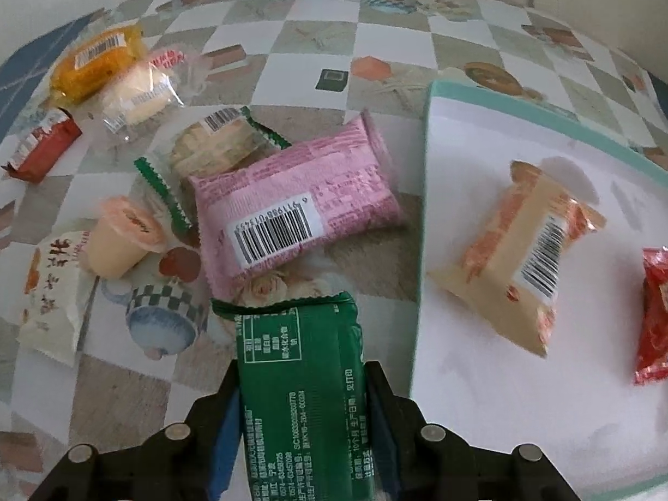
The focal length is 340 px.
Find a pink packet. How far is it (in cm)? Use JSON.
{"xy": [295, 207], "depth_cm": 14.4}
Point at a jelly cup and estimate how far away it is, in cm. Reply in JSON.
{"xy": [126, 236], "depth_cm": 15.3}
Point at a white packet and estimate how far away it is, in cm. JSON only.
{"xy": [58, 289], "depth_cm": 16.3}
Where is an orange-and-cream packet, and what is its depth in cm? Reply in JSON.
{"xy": [519, 261], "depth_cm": 12.3}
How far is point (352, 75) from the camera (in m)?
0.21
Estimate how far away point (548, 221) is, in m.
0.12
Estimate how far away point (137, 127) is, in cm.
20.1
